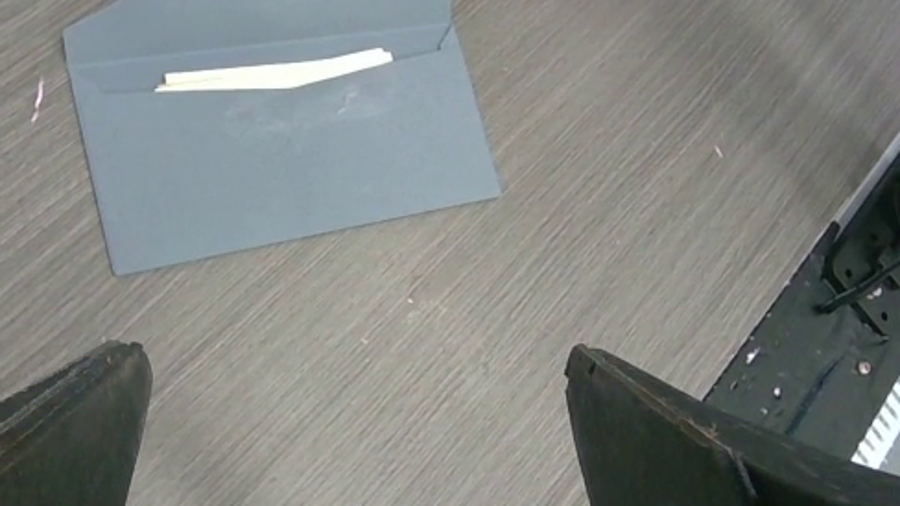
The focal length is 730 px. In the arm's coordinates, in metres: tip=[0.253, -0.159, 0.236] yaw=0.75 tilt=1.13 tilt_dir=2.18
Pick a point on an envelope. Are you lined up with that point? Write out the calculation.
Envelope: at (200, 172)
Where the gripper would land if lowered vertically: (228, 405)
Offset right in the picture ≈ -0.020 m
Offset up in the picture ≈ 0.117 m
Picture right, in the arm's axes = (cos(yaw), sin(yaw)) = (cos(0.75), sin(0.75)) = (0.732, 0.682)
Picture up, in the arm's axes = (-sin(yaw), cos(yaw)) = (-0.682, 0.732)
Move = offset right * picture right + offset up * picture up = -0.020 * (0.732, 0.682) + 0.117 * (-0.682, 0.732) = (-0.094, 0.072) m
Target = tip + move = (0.253, -0.159) + (-0.094, 0.072) = (0.159, -0.087) m
Length of the move = sqrt((-0.094)^2 + 0.072^2) = 0.118 m
Lined up (within 0.02 m)? 0.118 >= 0.02, so no
